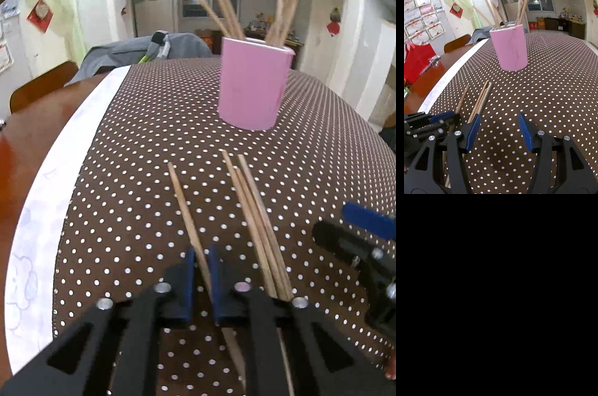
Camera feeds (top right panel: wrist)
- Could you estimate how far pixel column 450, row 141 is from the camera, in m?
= 0.063
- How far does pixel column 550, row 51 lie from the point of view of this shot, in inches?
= 10.0
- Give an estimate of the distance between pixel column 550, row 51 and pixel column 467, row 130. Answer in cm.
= 32.5
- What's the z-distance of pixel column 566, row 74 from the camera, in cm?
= 17.2
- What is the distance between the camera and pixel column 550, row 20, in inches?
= 100.8
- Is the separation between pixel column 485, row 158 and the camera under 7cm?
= no
